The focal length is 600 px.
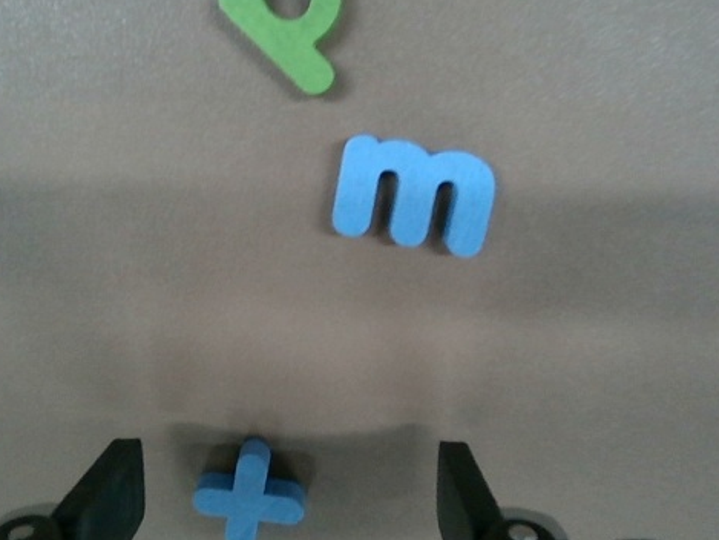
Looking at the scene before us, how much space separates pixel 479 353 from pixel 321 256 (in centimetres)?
4.8

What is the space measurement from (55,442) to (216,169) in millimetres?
89

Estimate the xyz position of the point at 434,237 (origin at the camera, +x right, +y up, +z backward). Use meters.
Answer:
(0.018, 0.008, -0.149)

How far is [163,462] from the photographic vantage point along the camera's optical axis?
0.531ft

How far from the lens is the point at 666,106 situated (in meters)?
0.142

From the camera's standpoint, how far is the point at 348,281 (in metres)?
0.151

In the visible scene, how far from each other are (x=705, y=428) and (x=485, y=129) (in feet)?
0.323

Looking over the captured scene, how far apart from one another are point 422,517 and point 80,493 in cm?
9.0

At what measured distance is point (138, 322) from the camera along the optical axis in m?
0.152

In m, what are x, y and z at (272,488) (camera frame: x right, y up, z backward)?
(-0.023, -0.058, -0.159)

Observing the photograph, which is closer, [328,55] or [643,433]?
[328,55]

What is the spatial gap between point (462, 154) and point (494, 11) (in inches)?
1.32

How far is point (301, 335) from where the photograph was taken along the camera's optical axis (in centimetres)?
15.4

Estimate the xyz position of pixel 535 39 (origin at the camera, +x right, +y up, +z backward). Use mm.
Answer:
(41, 53, -138)

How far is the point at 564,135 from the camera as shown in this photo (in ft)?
0.469

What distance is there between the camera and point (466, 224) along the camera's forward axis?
140 mm

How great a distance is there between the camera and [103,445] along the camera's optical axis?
16.0 cm

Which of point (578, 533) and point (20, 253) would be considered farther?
point (578, 533)

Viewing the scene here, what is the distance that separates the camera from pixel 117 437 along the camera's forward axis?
0.150 m

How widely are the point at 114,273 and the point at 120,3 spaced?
0.065 m

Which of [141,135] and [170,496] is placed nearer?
[141,135]
